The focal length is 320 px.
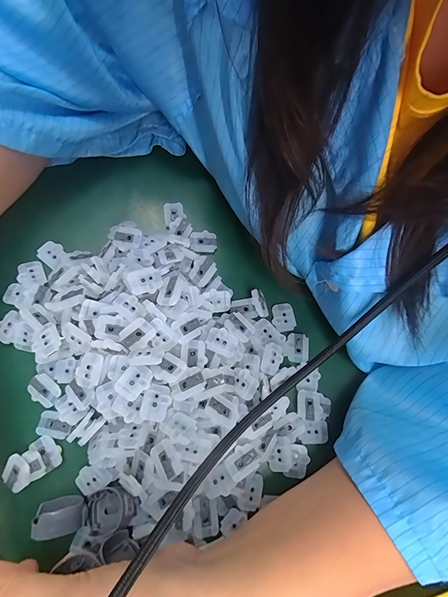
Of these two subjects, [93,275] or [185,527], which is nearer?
[185,527]

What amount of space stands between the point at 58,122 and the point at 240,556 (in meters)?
0.275

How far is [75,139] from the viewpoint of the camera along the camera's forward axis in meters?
0.224

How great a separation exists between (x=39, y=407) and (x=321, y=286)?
0.682ft

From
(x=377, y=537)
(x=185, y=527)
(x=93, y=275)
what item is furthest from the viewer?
(x=93, y=275)

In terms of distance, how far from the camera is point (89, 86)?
20.8 centimetres

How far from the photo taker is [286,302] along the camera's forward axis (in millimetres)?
251

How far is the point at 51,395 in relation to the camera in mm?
211

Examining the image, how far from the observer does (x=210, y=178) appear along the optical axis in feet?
0.894

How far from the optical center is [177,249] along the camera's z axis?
0.233 m

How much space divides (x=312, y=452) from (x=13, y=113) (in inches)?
11.52

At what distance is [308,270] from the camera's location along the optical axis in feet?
0.723

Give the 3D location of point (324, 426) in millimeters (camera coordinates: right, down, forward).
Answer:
(73, 93, 229)

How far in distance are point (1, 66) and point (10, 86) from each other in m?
0.016

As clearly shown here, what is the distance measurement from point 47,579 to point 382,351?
20.7 cm

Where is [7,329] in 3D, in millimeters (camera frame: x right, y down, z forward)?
(-149, 22, 218)

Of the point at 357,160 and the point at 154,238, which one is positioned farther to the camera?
the point at 154,238

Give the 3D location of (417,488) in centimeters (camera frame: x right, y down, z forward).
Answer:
(10.0, 9.8, 16.4)

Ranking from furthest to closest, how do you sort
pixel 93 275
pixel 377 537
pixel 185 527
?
1. pixel 93 275
2. pixel 185 527
3. pixel 377 537

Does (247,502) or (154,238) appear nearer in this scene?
(247,502)

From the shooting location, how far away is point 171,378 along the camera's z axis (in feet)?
0.636

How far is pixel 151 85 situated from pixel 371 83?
0.135 metres

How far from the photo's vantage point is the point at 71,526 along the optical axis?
7.19 inches
